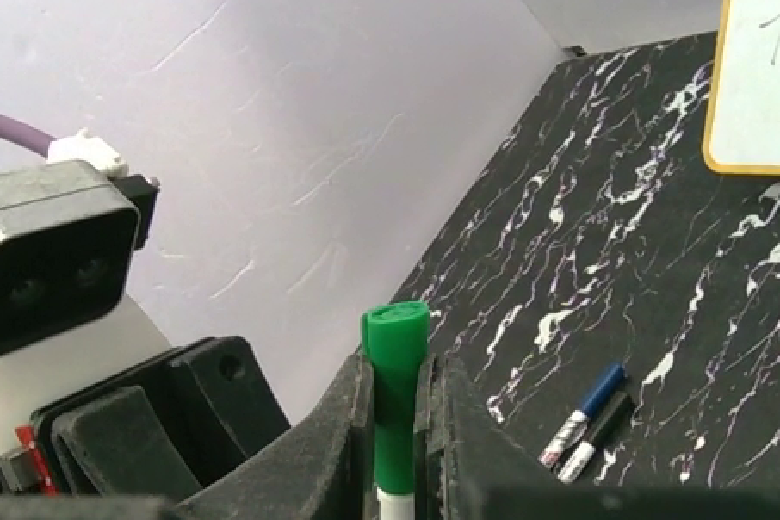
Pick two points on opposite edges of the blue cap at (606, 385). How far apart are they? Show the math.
Physical size ≈ 4.1 cm
Edges: (585, 412), (623, 365)
Size in the image = √((623 - 585)² + (412 - 365)²) = 60 px
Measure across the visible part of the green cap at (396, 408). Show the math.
Physical size ≈ 3.8 cm
Edges: (396, 303), (396, 495)
Size in the image = 495 - 303 = 192 px
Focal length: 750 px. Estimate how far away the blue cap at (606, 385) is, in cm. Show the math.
Distance = focal length · physical size / size in the image = 750 · 4.1 / 60 = 51.2 cm
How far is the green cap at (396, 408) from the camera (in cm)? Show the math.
Distance = focal length · physical size / size in the image = 750 · 3.8 / 192 = 14.8 cm
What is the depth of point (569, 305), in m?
0.607
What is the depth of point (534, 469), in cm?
8.8
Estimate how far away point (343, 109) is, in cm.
80.0
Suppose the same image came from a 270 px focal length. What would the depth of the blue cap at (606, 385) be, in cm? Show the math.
Distance = focal length · physical size / size in the image = 270 · 4.1 / 60 = 18.4 cm
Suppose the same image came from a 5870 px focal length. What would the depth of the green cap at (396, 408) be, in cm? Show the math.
Distance = focal length · physical size / size in the image = 5870 · 3.8 / 192 = 116.2 cm
